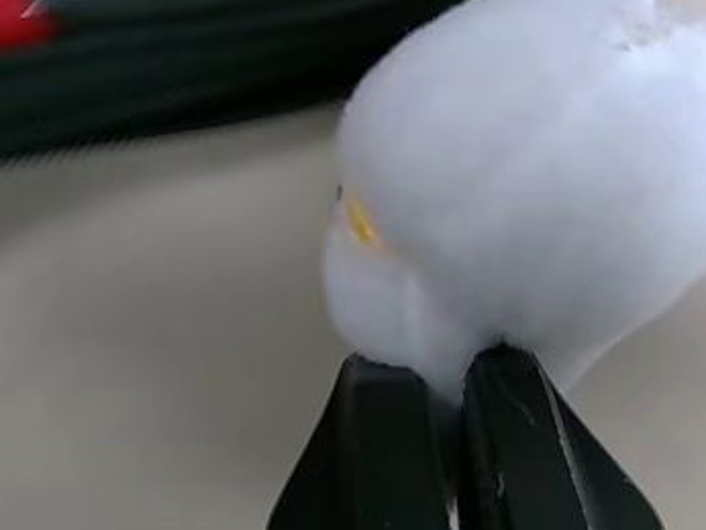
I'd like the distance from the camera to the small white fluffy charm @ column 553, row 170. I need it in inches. 2.8
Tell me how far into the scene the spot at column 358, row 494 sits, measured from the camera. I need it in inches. 2.6
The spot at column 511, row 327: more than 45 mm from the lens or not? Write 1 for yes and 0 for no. 1
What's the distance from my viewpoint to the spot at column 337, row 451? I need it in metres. 0.072
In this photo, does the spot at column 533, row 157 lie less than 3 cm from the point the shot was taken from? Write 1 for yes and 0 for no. 0
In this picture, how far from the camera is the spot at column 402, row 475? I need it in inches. 2.6
